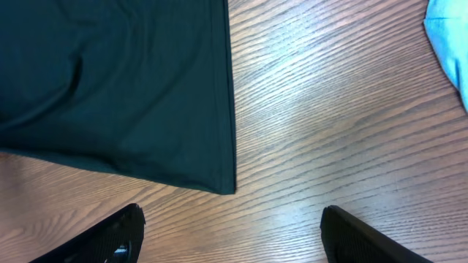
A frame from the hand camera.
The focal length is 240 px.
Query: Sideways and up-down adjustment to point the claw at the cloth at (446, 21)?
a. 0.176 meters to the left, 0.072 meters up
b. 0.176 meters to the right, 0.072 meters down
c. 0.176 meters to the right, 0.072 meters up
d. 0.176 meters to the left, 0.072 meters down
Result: c
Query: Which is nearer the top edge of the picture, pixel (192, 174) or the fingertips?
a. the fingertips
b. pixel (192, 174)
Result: b
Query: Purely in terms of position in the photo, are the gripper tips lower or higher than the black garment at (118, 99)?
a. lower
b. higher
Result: a
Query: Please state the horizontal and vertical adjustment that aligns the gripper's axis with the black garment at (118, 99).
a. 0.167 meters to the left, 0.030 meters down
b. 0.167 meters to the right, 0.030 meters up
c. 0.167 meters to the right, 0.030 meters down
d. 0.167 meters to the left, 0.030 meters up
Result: a
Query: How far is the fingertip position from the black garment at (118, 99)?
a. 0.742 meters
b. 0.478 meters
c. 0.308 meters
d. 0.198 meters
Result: c
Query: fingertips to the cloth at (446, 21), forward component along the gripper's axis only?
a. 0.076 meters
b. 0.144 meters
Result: b
